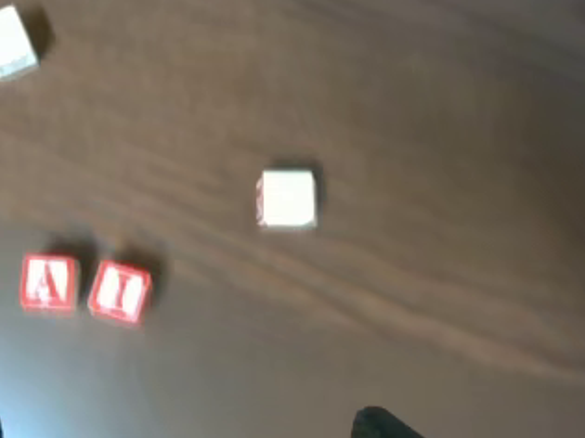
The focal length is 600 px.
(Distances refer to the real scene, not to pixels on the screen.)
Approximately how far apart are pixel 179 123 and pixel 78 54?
84 millimetres

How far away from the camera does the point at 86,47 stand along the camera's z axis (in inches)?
15.46

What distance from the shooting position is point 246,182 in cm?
39.9

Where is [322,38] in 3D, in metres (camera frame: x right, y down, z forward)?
(0.018, -0.123, 0.426)

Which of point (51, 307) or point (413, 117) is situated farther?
point (413, 117)

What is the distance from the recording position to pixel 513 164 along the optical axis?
17.19 inches

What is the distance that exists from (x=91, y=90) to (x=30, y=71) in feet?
0.143

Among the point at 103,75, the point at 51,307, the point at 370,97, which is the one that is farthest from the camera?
the point at 370,97

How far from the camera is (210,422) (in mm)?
369

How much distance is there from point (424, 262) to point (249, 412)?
148 mm

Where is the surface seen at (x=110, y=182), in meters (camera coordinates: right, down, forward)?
(-0.119, -0.024, 0.381)

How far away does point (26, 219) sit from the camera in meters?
0.366

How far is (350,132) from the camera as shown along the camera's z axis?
1.373 ft

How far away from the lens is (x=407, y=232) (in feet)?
1.361

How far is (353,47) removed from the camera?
429 millimetres

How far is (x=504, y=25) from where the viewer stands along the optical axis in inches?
17.83

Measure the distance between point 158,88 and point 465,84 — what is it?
0.679 feet

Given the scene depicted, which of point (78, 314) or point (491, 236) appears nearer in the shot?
point (78, 314)

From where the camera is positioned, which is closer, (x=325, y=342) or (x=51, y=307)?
(x=51, y=307)

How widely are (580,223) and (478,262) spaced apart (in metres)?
0.074

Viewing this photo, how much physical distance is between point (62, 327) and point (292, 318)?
147 mm

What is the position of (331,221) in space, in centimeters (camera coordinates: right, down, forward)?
(2.3, 0.2, 40.6)

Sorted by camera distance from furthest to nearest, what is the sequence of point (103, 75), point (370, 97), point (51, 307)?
1. point (370, 97)
2. point (103, 75)
3. point (51, 307)
